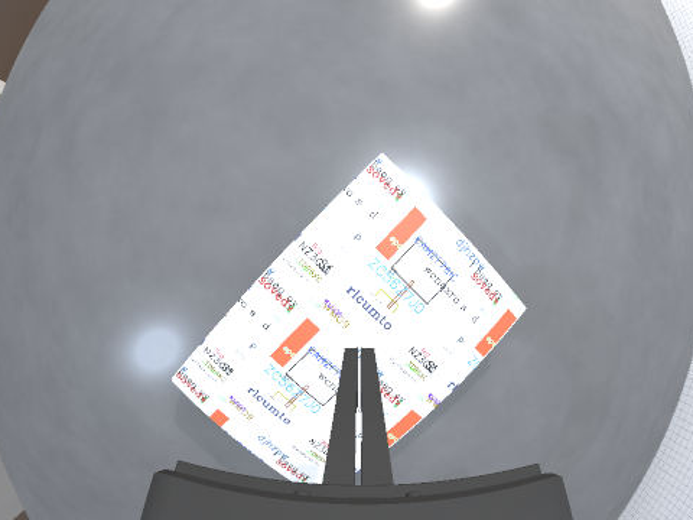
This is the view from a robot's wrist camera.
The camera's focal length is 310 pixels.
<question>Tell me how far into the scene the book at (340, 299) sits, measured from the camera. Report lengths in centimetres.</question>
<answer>18.7 cm</answer>
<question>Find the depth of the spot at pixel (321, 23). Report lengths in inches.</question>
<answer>8.2 in</answer>
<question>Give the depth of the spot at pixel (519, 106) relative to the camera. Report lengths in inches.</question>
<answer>8.4 in</answer>
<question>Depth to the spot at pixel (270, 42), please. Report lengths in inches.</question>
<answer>8.2 in</answer>
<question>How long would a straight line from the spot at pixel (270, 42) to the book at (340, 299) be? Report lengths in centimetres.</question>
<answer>21.4 cm</answer>
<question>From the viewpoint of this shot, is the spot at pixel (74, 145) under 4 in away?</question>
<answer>no</answer>
